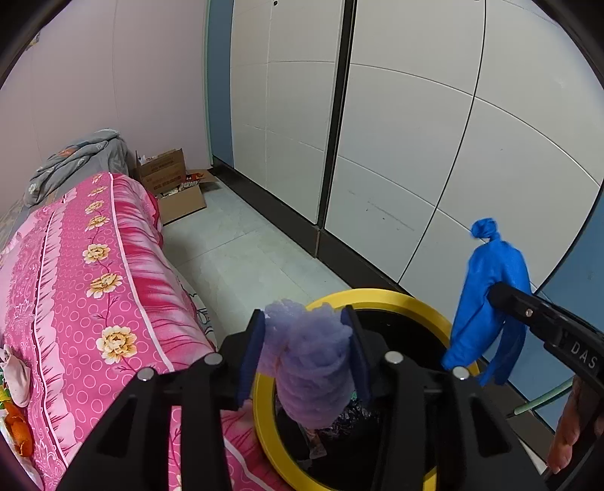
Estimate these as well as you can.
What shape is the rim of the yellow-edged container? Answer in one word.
Round
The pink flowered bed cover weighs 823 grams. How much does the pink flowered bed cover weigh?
823 grams
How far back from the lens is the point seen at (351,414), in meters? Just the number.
0.338
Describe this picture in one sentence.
A gripper holds a fluffy purple wad over a round bin with a yellow rim, beside a bed with a pink flowered cover, while another tool holds something blue and knotted.
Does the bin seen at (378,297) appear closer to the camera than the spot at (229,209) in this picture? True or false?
True
